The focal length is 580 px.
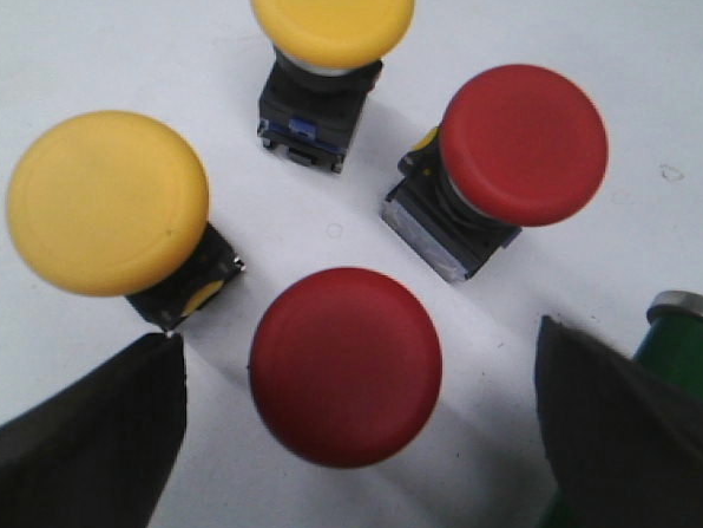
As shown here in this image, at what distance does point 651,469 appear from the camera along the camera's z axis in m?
0.08

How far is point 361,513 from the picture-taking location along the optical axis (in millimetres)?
181

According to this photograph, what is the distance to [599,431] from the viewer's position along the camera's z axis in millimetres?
97

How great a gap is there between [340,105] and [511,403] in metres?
0.11

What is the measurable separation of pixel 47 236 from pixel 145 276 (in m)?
0.02

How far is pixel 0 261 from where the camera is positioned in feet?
0.60

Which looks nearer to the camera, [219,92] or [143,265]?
[143,265]

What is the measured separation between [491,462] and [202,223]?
124 millimetres

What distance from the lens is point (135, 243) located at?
0.11m

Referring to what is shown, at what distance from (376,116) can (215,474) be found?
13.0 cm

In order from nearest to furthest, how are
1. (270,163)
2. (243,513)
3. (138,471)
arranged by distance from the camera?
(138,471) → (243,513) → (270,163)

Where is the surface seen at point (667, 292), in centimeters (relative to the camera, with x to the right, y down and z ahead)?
(7.7, 0.7, 14.2)

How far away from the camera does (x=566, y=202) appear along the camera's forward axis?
0.13 m

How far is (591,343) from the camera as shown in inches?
4.12

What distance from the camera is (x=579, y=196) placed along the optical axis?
0.418 feet

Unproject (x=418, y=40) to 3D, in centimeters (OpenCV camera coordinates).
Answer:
(2.5, -8.4, 21.5)

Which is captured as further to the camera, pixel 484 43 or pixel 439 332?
pixel 484 43

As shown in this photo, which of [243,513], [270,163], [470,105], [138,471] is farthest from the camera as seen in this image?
[270,163]

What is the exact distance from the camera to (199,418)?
0.18 m

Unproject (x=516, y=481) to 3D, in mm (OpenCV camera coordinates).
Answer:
(52, 68, 187)

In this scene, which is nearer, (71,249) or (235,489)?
(71,249)

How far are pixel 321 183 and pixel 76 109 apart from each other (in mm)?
86
